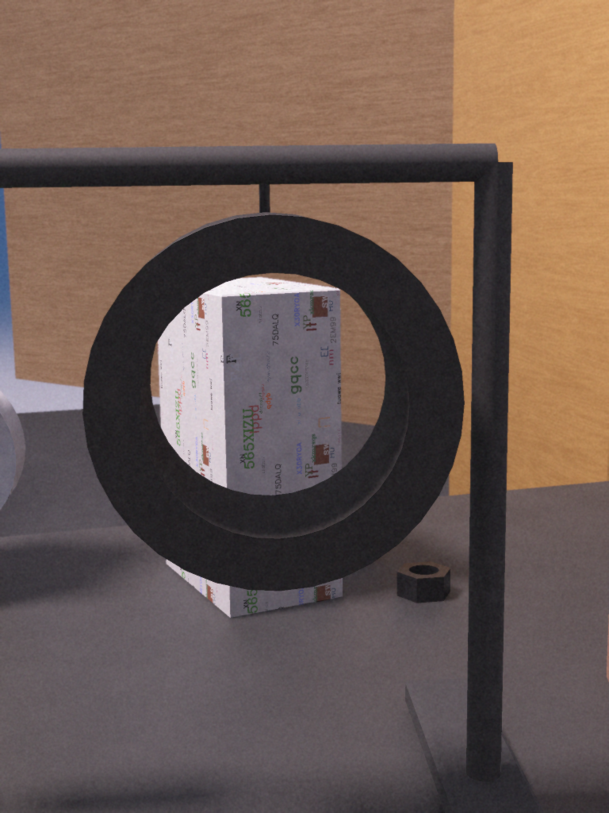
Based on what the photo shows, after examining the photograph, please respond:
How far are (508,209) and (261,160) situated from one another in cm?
7.9

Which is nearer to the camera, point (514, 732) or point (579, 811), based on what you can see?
point (579, 811)

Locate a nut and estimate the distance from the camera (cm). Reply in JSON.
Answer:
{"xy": [423, 582], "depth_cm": 59.1}

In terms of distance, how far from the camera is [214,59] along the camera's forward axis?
15.795 ft

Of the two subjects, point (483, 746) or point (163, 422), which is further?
point (163, 422)

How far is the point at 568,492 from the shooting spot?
806 millimetres

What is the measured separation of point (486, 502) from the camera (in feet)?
1.22

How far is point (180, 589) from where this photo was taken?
61.9 centimetres

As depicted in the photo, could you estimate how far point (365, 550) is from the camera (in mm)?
327

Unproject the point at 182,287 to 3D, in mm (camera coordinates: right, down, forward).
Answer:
(-33, -33, 309)

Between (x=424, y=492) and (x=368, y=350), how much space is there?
4.26 metres

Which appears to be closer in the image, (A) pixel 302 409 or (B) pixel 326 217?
(A) pixel 302 409

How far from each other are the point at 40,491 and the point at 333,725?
130.41 inches

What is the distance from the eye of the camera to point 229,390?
1.817 ft

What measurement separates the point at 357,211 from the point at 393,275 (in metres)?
4.26

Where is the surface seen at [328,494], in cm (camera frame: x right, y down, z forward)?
(0.8, 2.8, 35.5)

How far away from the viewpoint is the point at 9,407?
0.37m

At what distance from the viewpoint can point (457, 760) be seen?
1.323 ft
